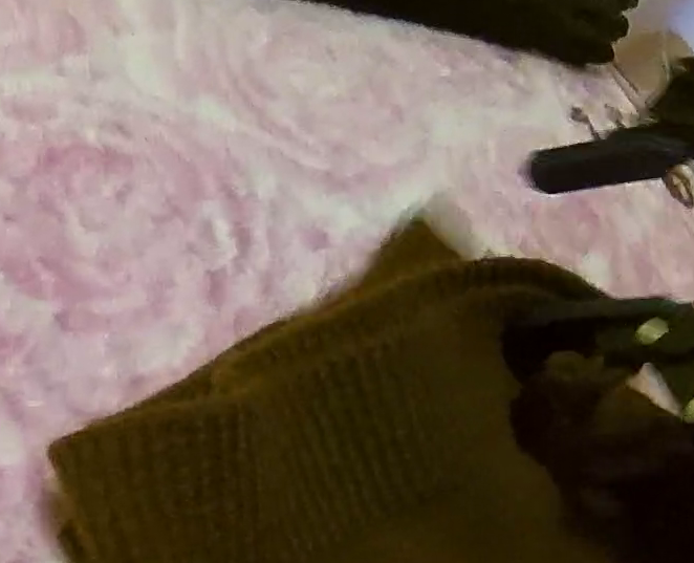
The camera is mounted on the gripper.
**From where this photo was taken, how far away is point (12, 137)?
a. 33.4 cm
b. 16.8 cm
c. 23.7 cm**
c

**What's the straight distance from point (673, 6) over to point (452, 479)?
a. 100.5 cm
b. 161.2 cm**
a

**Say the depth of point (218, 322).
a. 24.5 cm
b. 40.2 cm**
a

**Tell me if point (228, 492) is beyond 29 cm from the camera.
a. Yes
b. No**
b

